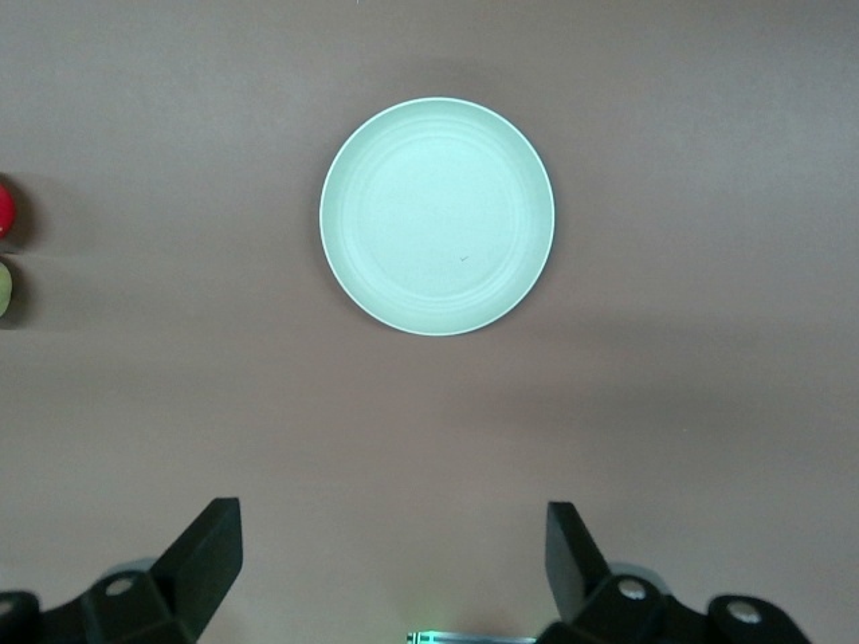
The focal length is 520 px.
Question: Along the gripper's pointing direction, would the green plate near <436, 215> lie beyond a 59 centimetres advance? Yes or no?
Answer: No

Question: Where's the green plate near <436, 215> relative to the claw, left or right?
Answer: Right

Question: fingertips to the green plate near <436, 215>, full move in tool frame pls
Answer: Right by 1.8 centimetres / up by 12.6 centimetres / forward by 36.7 centimetres

